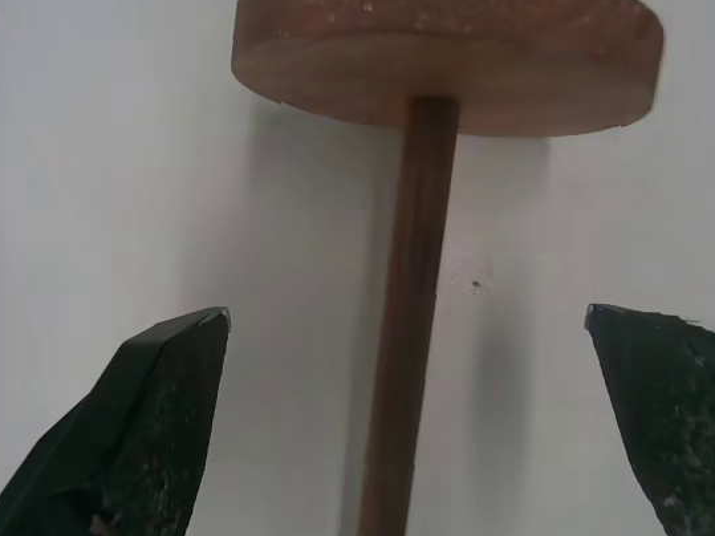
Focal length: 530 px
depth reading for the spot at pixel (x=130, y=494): 6.2cm.
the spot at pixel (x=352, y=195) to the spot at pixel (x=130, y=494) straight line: 11.2cm.
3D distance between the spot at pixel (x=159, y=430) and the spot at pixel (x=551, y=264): 12.1cm.
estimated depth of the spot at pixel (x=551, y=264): 15.4cm.
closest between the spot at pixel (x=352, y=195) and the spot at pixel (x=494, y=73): The spot at pixel (x=494, y=73).
